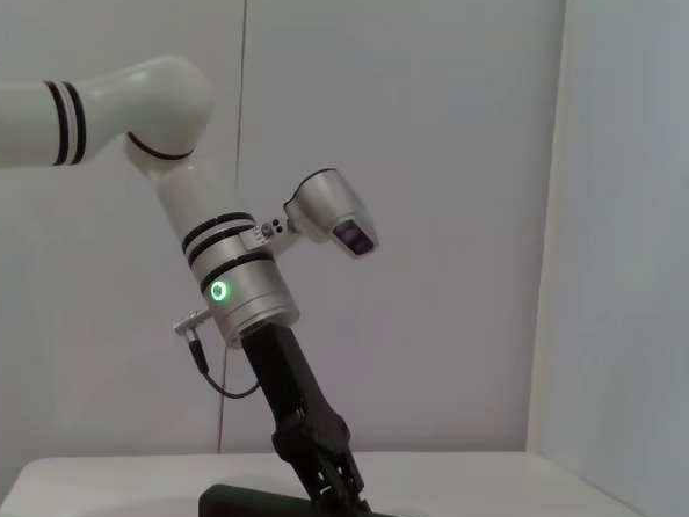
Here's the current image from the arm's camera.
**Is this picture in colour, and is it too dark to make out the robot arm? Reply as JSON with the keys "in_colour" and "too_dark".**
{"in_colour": true, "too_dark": false}

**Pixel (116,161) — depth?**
Roughly 69.5 centimetres

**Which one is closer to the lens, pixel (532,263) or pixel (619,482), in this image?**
Pixel (619,482)

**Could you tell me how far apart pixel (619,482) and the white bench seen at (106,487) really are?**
Roughly 48.1 centimetres

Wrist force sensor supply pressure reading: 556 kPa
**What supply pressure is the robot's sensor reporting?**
The sensor reports a supply pressure of 556 kPa.

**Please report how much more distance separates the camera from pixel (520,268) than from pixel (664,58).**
Roughly 15.1 centimetres

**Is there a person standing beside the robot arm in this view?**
No, nobody is visible.

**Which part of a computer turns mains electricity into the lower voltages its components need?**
The power supply unit.

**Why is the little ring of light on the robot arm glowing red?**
It's glowing green, not red.

